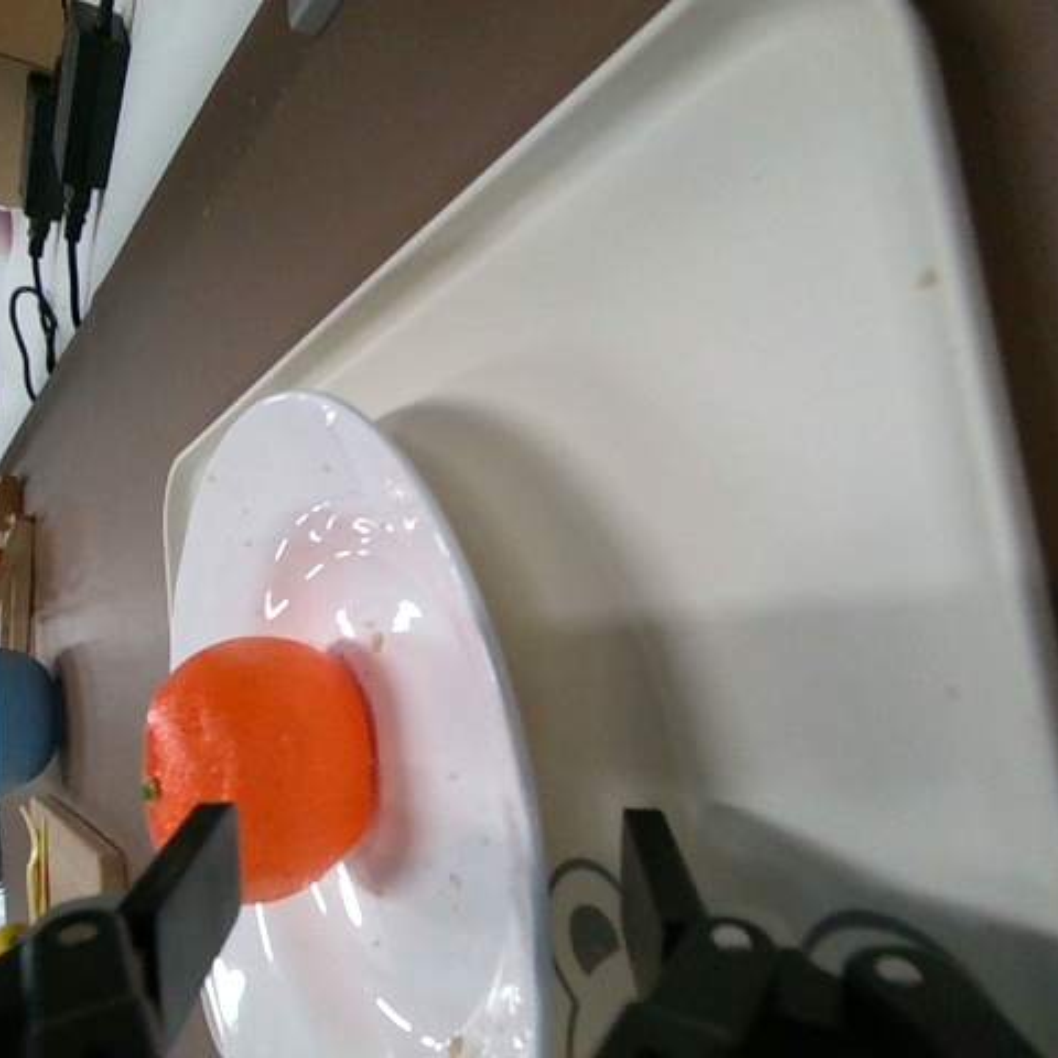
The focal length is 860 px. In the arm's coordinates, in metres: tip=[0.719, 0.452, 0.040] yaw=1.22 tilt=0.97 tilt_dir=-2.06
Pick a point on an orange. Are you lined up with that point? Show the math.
Orange: at (256, 726)
Where the gripper would land if it went straight down: (583, 804)
Offset right in the image ≈ -0.079 m
Offset up in the image ≈ 0.009 m
Image right, in the arm's axes = (cos(yaw), sin(yaw)) = (cos(1.22), sin(1.22)) = (0.344, 0.939)
Image up, in the arm's axes = (-sin(yaw), cos(yaw)) = (-0.939, 0.344)
Move = offset right * image right + offset up * image up = -0.079 * (0.344, 0.939) + 0.009 * (-0.939, 0.344) = (-0.036, -0.071) m
Target = tip + move = (0.719, 0.452) + (-0.036, -0.071) = (0.683, 0.381) m
Distance to move = sqrt((-0.036)^2 + (-0.071)^2) = 0.080 m
Lined up (within 0.02 m)? 0.080 >= 0.02, so no
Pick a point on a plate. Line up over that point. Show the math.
Plate: at (408, 953)
Where the gripper would land if it went straight down: (583, 804)
Offset right in the image ≈ -0.077 m
Offset up in the image ≈ -0.063 m
Image right, in the arm's axes = (cos(yaw), sin(yaw)) = (cos(1.22), sin(1.22)) = (0.344, 0.939)
Image up, in the arm's axes = (-sin(yaw), cos(yaw)) = (-0.939, 0.344)
Move = offset right * image right + offset up * image up = -0.077 * (0.344, 0.939) + (-0.063) * (-0.939, 0.344) = (0.033, -0.094) m
Target = tip + move = (0.719, 0.452) + (0.033, -0.094) = (0.752, 0.358) m
Distance to move = sqrt(0.033^2 + (-0.094)^2) = 0.100 m
Lined up already (within 0.02 m)? 0.100 >= 0.02, so no
